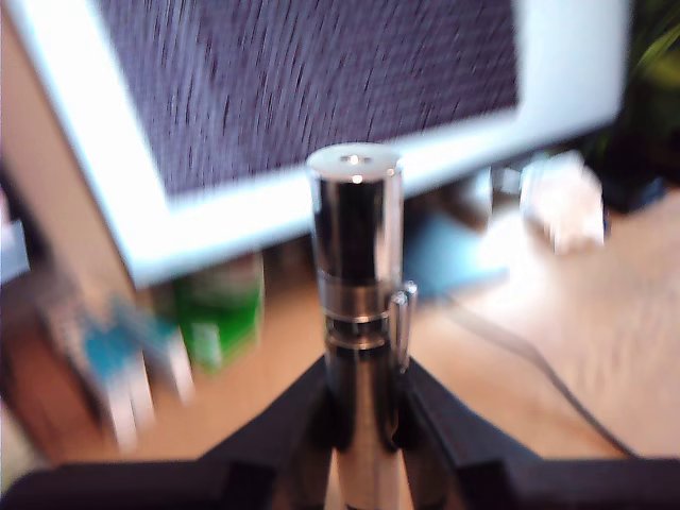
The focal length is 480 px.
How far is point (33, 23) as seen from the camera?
0.29 m

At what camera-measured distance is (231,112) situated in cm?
36.0

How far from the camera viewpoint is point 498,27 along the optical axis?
1.429 feet

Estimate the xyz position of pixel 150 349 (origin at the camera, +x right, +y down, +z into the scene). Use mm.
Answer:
(-186, 78, 444)

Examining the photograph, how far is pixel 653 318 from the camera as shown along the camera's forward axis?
1.514ft

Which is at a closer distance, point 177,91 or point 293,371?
point 177,91

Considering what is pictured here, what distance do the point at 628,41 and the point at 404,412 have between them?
22.33 inches

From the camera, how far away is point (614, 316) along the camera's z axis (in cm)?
47.1

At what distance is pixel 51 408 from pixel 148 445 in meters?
0.08

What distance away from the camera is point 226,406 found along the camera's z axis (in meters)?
0.43

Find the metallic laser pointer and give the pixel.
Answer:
(356, 244)

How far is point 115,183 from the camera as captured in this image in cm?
34.5

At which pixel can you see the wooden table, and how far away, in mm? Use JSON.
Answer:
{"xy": [606, 320], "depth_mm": 466}

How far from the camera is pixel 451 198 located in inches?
26.33

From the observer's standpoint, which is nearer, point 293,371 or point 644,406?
point 644,406

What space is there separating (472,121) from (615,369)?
0.842 feet

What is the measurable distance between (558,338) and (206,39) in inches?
15.35

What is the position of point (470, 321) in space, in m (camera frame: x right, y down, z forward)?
(0.120, 0.058, 0.488)

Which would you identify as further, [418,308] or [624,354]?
[418,308]
